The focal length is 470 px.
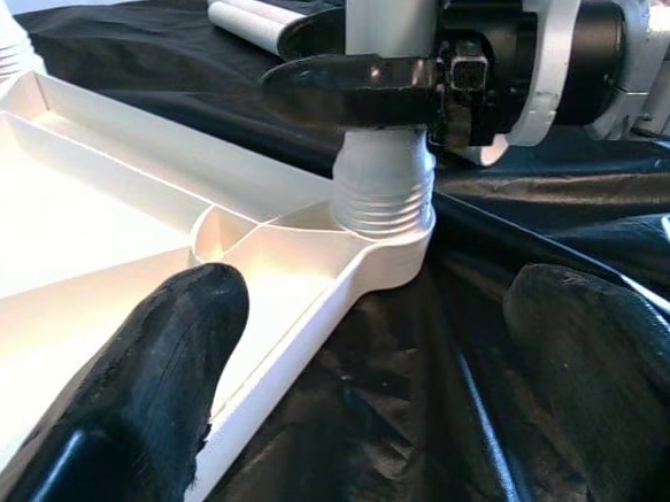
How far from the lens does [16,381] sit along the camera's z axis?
0.185 meters

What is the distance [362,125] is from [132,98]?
0.262 m

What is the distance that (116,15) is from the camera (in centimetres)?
52.3

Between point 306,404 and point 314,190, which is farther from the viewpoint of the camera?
point 314,190

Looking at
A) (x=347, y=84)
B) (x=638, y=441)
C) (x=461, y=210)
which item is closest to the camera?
(x=638, y=441)

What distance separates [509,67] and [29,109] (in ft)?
1.118

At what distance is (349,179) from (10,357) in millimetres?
161

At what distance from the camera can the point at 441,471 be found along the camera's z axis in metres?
0.166

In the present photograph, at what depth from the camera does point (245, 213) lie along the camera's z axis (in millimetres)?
259

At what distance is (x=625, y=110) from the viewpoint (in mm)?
173

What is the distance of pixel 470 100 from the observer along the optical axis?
160 mm

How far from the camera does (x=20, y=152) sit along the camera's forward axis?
30.3 centimetres

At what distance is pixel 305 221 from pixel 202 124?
0.514ft

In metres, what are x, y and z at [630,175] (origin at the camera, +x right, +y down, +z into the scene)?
(0.196, -0.050, 0.305)

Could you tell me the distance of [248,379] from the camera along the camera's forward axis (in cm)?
16.1

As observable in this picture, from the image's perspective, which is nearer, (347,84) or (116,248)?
(347,84)

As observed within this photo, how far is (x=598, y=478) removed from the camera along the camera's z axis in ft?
0.236

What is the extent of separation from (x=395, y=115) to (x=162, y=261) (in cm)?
12.8

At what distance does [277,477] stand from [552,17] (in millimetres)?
182

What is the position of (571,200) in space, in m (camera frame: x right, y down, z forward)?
(0.146, -0.031, 0.284)

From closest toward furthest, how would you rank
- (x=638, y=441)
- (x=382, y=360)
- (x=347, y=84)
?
1. (x=638, y=441)
2. (x=347, y=84)
3. (x=382, y=360)

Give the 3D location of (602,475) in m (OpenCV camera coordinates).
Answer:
(0.041, 0.035, 0.071)

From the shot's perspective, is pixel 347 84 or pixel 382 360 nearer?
pixel 347 84
